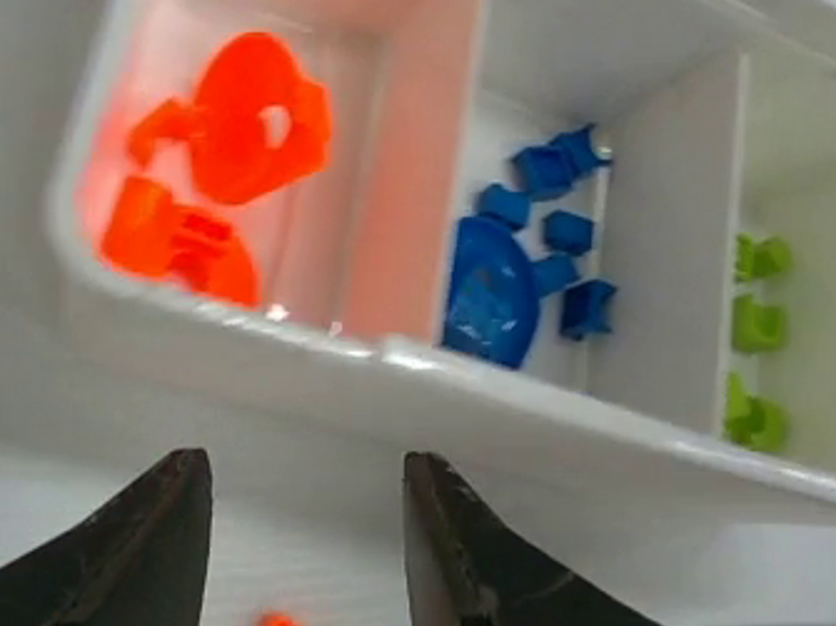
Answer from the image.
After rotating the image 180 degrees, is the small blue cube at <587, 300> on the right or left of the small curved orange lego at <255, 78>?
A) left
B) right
A
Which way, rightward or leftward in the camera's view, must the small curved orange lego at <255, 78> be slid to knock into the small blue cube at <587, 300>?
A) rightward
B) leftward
A
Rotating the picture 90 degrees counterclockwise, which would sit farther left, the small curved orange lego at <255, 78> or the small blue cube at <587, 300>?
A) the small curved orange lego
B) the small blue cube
A
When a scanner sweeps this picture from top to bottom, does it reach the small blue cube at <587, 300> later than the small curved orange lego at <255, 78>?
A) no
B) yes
B
